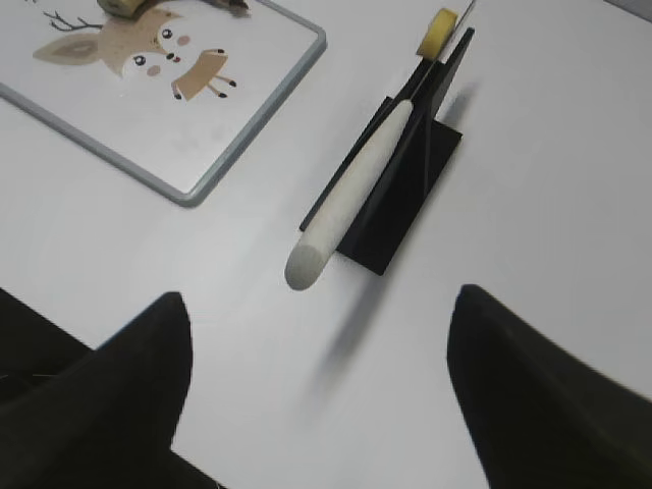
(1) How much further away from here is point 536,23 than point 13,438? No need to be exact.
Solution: 0.45 meters.
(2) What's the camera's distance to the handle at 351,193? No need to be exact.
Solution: 0.27 meters.
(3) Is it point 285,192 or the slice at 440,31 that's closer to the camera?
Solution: The slice at 440,31.
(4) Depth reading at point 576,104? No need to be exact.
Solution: 0.48 meters.
